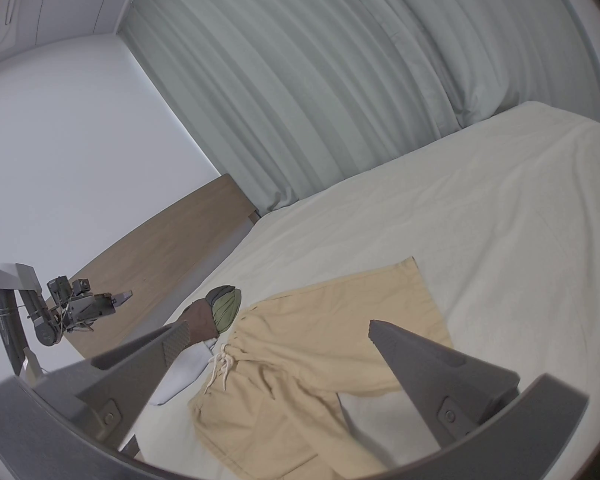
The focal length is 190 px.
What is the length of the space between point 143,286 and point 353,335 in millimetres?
1036

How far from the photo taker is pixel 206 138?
48.91 inches

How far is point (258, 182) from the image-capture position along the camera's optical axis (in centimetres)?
138.6

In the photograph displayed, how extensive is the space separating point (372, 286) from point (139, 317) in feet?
3.478

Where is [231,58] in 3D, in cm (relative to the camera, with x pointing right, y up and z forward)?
(-39.4, 112.1, 84.8)

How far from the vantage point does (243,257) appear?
0.987 meters

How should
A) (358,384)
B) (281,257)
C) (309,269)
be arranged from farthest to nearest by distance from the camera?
1. (281,257)
2. (309,269)
3. (358,384)

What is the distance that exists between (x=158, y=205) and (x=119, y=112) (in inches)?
32.41

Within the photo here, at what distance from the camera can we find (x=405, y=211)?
52.6 centimetres

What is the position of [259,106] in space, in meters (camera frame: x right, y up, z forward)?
(-0.241, 0.853, 1.057)

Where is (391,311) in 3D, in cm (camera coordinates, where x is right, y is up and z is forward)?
(15.4, -12.1, 30.5)

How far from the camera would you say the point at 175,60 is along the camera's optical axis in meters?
0.899

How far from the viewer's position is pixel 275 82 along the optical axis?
0.920 m

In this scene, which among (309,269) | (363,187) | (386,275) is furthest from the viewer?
(363,187)

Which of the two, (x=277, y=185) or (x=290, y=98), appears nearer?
(x=290, y=98)

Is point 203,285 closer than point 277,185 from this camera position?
Yes

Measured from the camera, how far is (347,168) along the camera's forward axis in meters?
1.139

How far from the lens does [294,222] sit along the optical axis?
3.302 feet

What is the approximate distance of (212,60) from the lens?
2.895ft

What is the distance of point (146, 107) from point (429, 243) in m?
1.904

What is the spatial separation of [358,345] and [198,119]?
1.626 m

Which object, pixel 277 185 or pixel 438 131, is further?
pixel 277 185

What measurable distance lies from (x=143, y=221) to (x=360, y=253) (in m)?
1.185
